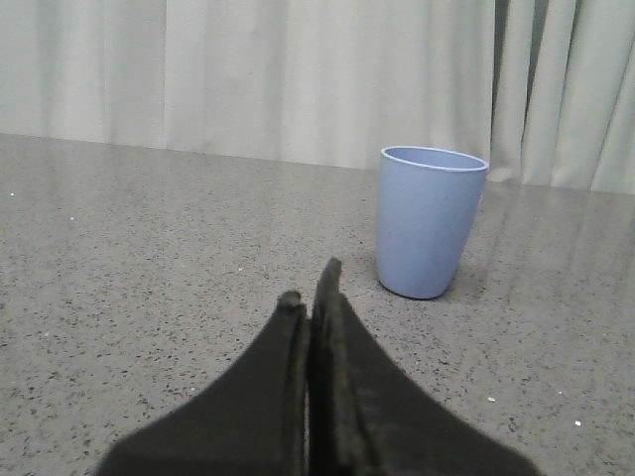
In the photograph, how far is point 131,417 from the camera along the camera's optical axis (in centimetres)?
22.8

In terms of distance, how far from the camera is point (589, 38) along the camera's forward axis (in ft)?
2.434

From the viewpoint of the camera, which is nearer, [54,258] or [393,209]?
[393,209]

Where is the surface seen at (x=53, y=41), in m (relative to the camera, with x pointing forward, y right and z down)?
(0.714, -0.386, -0.254)

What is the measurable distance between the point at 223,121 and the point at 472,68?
0.390m

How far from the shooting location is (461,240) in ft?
1.174

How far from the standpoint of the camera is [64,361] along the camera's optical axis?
0.262 m

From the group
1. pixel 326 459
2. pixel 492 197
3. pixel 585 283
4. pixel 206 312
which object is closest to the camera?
pixel 326 459

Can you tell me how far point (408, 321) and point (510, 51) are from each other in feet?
1.833

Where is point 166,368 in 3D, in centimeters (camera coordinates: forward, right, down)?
(26.5, -8.2, 8.2)

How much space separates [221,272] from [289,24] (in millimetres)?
469

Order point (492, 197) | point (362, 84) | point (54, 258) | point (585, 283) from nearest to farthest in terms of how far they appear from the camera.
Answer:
1. point (54, 258)
2. point (585, 283)
3. point (492, 197)
4. point (362, 84)

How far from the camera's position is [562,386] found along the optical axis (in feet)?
0.937

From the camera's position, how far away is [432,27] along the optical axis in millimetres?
726

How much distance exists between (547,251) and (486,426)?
0.308m

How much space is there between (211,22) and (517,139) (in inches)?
19.96

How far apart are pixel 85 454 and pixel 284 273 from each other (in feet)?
0.682

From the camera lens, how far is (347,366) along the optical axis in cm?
8.2

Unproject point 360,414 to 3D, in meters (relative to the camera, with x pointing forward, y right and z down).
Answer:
(0.068, 0.006, 0.028)

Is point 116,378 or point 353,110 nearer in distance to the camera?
point 116,378

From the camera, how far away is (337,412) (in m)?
0.075

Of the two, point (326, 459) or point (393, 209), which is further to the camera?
point (393, 209)

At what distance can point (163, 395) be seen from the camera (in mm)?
244
